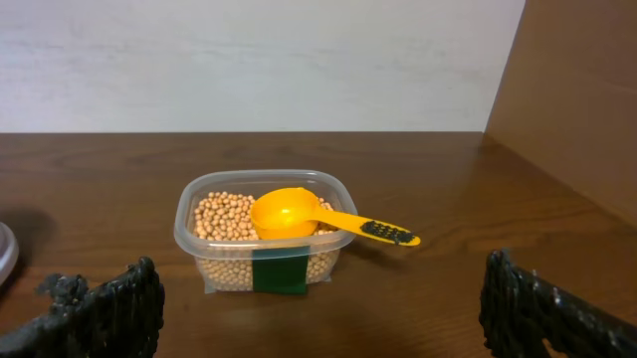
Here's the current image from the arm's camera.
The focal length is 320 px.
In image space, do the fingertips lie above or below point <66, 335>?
above
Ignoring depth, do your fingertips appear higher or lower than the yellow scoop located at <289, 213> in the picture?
lower
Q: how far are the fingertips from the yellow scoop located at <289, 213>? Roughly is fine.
0.20 m
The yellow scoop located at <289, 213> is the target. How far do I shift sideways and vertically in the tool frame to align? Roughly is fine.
left by 0.03 m, down by 0.08 m
